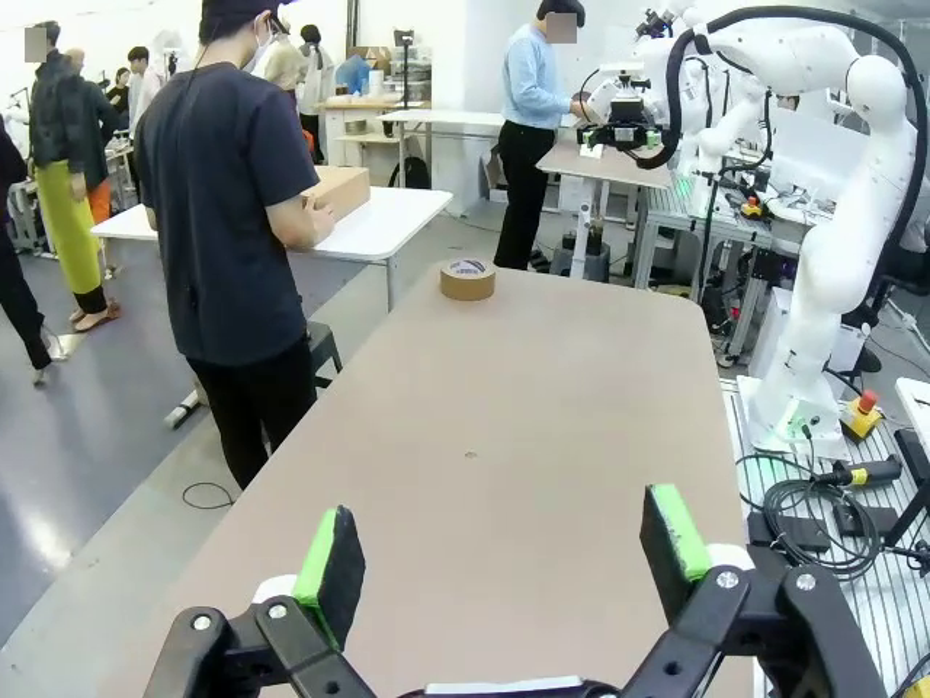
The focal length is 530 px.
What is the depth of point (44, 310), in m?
2.768
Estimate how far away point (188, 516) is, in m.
1.575
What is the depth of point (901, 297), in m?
3.149
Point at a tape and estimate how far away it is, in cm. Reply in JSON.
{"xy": [468, 281], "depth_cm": 98.6}
